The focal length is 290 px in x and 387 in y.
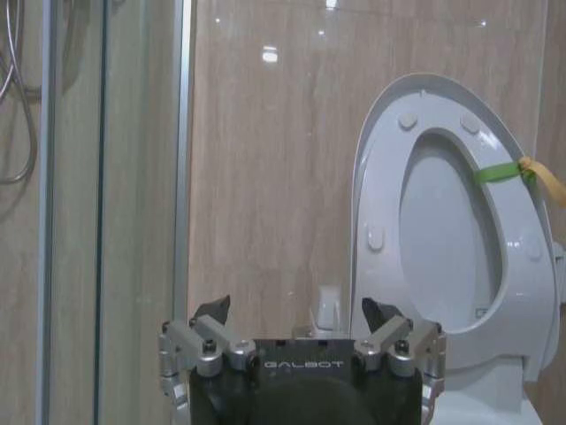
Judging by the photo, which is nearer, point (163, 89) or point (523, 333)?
point (523, 333)

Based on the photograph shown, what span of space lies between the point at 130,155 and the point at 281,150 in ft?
1.323

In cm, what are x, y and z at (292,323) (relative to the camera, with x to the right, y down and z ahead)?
(1.8, 23.2, 82.9)

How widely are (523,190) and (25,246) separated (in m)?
1.199

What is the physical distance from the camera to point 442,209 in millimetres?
603

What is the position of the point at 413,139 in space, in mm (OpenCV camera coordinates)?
(258, -117, 579)

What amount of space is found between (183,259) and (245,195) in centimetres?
22.2

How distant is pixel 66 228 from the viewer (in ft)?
2.527

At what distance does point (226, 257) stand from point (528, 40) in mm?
1047

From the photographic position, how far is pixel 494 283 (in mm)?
577

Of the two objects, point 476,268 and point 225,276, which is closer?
point 476,268

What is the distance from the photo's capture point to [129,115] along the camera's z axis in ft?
2.451

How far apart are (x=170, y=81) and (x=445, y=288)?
77.6cm

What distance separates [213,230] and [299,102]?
0.376 meters

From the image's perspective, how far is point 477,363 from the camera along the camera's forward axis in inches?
19.37

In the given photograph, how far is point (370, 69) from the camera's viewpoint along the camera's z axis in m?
0.856

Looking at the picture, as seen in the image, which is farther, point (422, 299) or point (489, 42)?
point (489, 42)

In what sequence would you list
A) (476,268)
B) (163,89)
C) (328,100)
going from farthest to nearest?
(328,100)
(163,89)
(476,268)

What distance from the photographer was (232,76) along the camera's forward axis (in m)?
0.833

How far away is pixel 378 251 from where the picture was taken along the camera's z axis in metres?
0.514

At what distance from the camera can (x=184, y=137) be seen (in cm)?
79.1

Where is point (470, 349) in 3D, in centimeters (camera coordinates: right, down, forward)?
(32.1, 17.3, 49.3)

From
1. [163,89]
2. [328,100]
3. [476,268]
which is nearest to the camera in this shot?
[476,268]
